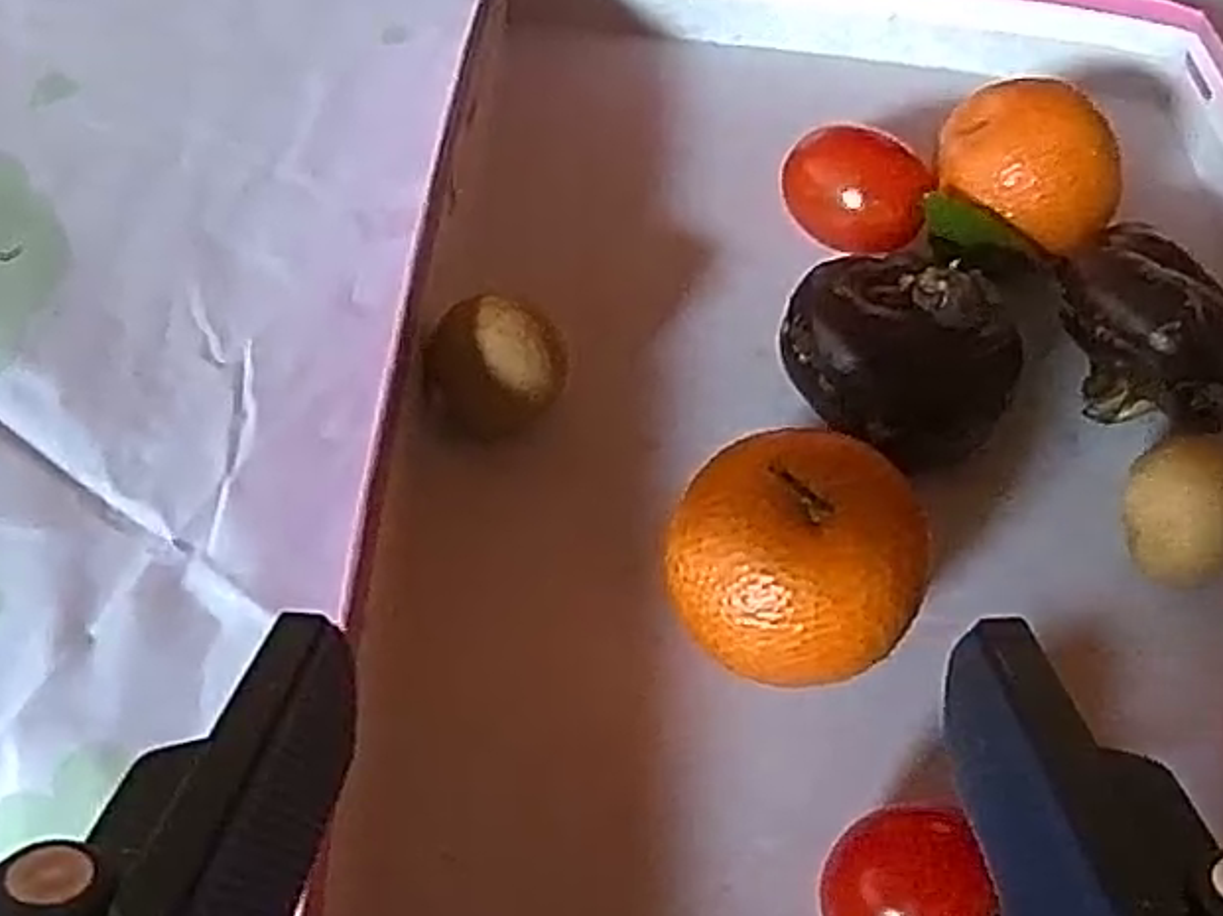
**Question:** If a divider is placed between the small brown fruit at pixel (x=495, y=367) and the tomato at pixel (x=908, y=895), on which side of it in the image does the tomato at pixel (x=908, y=895) end up, left or right?
**Answer:** right

**Question:** To look directly at the tomato at pixel (x=908, y=895), should a person sharing the camera's viewpoint turn right or left?
**Answer:** right

**Question:** Suppose the wrist-camera picture is spun 180 degrees. Of the small tan fruit at pixel (x=1190, y=511) or the tomato at pixel (x=908, y=895), which ends up closer to the image's top?
**Answer:** the tomato

**Question:** If the picture were rotated 90 degrees to the right, would the small brown fruit at pixel (x=495, y=367) sit below or above the small tan fruit at pixel (x=1190, y=511)?
**Answer:** above

